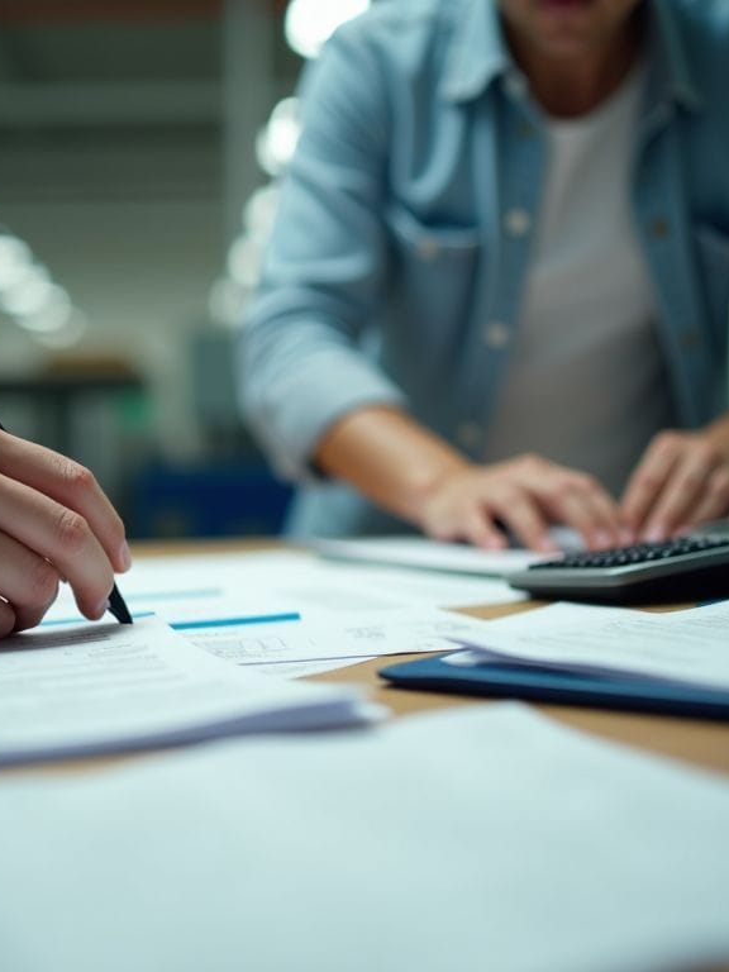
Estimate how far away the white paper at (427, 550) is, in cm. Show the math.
Opposite edges: (312, 552), (581, 541)
Actual span ≈ 24.4 cm
Span in pixels = √((581 - 312)² + (552 - 541)²) = 269 px
Focal length ≈ 1000 px
Distance = focal length × actual span / span in pixels = 1000 × 24.4 / 269 = 90.7 cm
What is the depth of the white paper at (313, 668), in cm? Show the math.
Opposite edges: (253, 668), (377, 658)
Actual span ≈ 6.0 cm
Span in pixels = √((377 - 253)² + (668 - 658)²) = 124 px
Distance = focal length × actual span / span in pixels = 1000 × 6.0 / 124 = 48.4 cm
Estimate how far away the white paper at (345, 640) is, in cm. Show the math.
Opposite edges: (191, 642), (476, 623)
Actual span ≈ 16.1 cm
Span in pixels = √((476 - 191)² + (642 - 623)²) = 286 px
Distance = focal length × actual span / span in pixels = 1000 × 16.1 / 286 = 56.3 cm
